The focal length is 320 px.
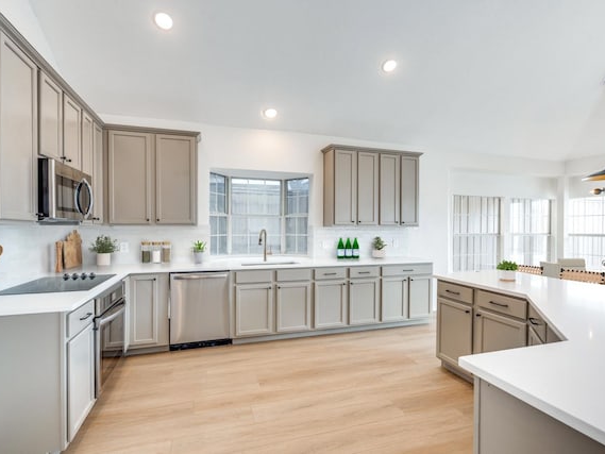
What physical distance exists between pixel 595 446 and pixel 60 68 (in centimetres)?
459

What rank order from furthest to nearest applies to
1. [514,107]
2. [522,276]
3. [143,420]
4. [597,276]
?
[514,107] > [597,276] > [522,276] > [143,420]

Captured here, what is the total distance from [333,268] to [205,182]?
1.98m

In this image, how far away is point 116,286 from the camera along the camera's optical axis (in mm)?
2837

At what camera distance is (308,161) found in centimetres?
459

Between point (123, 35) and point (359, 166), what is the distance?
118 inches

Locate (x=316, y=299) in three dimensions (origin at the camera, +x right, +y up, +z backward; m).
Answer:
(0.17, -0.90, -3.99)

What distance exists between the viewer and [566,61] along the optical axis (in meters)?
3.87

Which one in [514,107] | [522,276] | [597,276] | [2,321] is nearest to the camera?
[2,321]

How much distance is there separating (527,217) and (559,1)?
4198mm

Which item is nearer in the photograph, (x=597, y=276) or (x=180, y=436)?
(x=180, y=436)

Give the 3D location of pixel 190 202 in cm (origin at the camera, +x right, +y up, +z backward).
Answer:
(-130, 28, -378)

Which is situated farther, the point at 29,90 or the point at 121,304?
the point at 121,304

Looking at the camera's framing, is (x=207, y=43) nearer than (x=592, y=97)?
Yes

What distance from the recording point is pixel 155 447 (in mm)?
2030

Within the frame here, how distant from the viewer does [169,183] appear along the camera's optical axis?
371 centimetres

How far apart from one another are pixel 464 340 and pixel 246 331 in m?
2.29

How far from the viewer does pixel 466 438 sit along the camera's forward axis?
207cm

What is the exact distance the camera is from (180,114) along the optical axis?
13.1 feet

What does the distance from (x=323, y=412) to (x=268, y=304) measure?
1.60 m

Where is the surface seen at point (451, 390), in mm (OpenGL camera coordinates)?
(1261, -1387, -2681)

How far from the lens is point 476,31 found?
3343 millimetres

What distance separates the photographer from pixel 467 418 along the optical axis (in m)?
2.29
